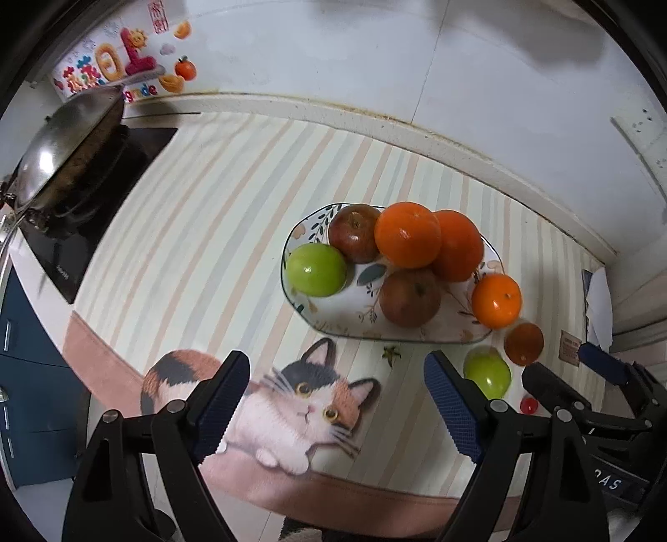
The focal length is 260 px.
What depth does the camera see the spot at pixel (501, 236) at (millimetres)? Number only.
324
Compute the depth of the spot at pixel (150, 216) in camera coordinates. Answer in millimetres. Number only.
309
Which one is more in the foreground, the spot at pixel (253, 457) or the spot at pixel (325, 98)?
spot at pixel (253, 457)
